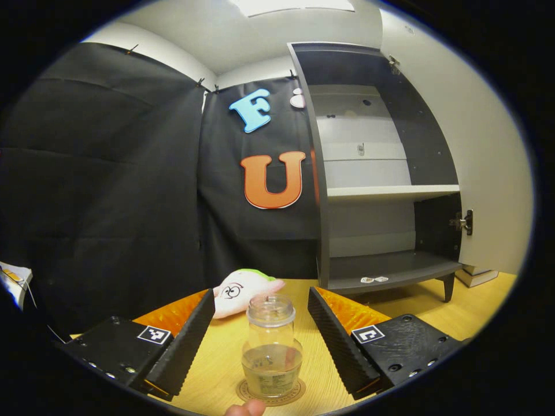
Point (125, 199) lies at roughly 0.601 m from the camera.
The camera depth at point (317, 147) is 0.371 m.
In camera coordinates, point (227, 96) has a depth of 1.016 m.
In this image, the depth of point (402, 258) is roughly 0.462 m.
The real-world distance between point (271, 291) and point (190, 236) is approximately 0.609 m.
The Euclidean distance from point (317, 147) to point (125, 199) measures 0.780 m.
